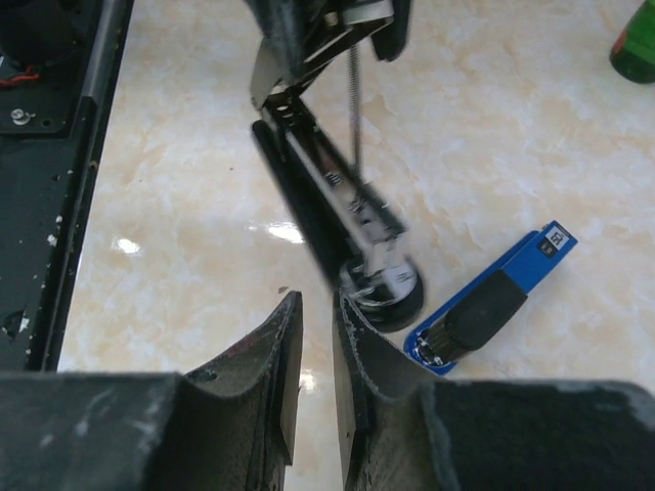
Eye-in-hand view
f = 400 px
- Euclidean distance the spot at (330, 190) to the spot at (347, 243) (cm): 2.2
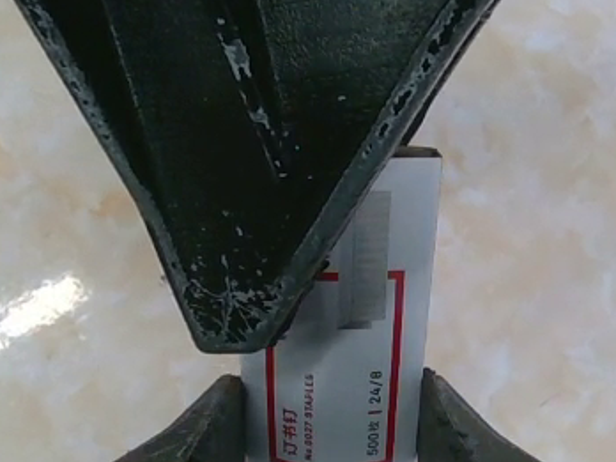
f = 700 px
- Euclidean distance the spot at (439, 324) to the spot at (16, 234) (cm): 16.2
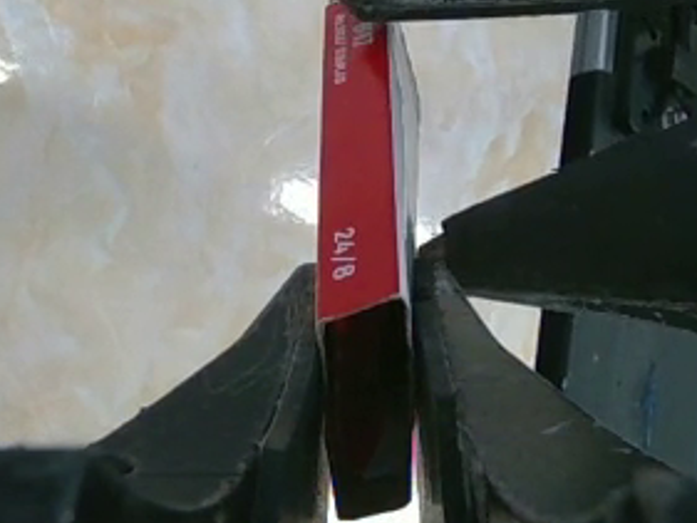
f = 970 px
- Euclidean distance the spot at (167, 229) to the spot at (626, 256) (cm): 13.9
